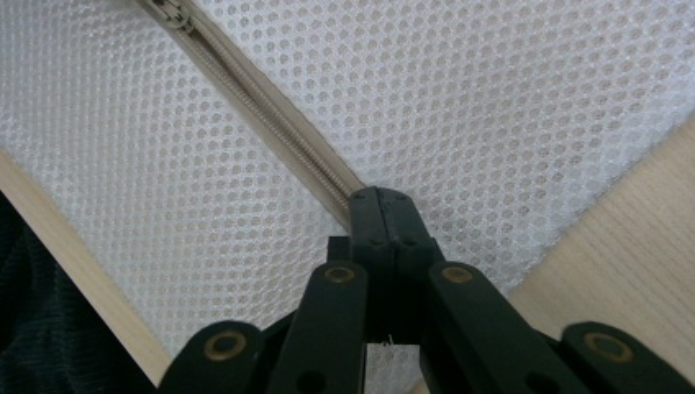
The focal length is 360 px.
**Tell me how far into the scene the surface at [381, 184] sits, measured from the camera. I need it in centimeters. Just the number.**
9.8

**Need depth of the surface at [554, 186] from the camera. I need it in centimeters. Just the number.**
10.5

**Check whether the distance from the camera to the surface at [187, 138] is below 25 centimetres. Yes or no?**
yes

